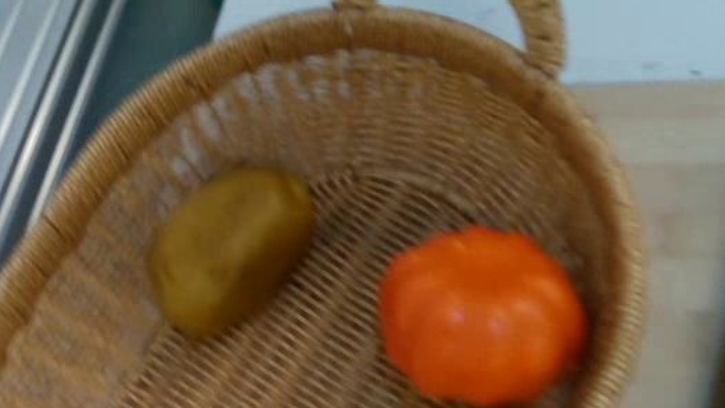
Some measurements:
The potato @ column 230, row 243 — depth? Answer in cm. From the lens, the potato @ column 230, row 243 is about 37.7 centimetres away.
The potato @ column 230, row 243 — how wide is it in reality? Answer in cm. For the potato @ column 230, row 243, the width is 6.1 centimetres.
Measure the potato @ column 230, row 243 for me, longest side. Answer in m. Based on the photo, the length of the potato @ column 230, row 243 is estimated at 0.086 metres.
